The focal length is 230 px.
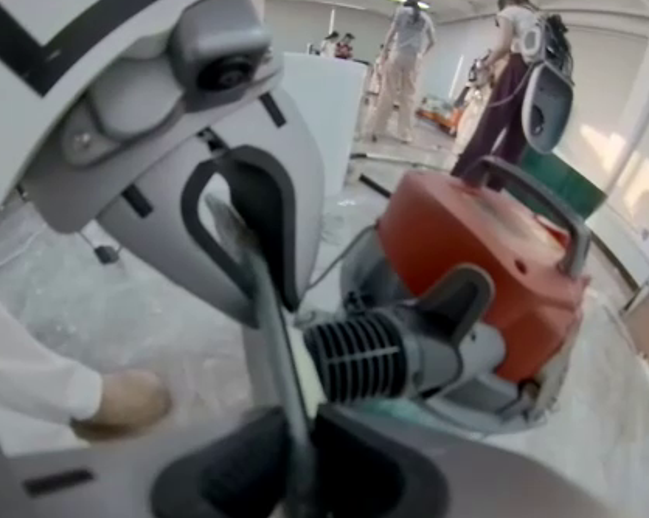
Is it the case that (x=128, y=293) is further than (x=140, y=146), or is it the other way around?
(x=128, y=293)

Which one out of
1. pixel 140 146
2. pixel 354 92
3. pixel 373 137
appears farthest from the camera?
pixel 373 137

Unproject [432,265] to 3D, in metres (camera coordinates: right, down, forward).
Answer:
(0.074, 0.004, 0.154)

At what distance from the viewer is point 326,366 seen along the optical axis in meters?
0.104

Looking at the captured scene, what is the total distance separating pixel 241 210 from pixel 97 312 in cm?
69.7

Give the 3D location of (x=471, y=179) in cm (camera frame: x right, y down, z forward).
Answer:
(15.0, -8.4, 22.0)

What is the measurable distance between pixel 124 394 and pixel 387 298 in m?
0.516

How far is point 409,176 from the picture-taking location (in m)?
0.196

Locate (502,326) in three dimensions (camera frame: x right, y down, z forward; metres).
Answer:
(0.114, 0.039, 0.127)

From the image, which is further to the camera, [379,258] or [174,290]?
[174,290]

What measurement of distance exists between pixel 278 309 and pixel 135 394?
1.552 feet

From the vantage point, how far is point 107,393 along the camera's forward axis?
11.57 inches

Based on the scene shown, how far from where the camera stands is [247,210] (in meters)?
0.144

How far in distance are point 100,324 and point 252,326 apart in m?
0.666

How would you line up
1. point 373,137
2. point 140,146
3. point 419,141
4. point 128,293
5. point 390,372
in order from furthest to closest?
point 419,141 > point 373,137 > point 128,293 > point 390,372 > point 140,146

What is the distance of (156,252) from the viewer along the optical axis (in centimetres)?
9.3

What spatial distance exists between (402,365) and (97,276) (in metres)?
0.904

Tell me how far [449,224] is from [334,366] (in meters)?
0.114

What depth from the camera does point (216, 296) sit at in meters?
0.111

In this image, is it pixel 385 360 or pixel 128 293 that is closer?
pixel 385 360

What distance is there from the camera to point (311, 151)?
12.1 centimetres

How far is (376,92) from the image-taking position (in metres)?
2.480

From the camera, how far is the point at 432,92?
4761 mm
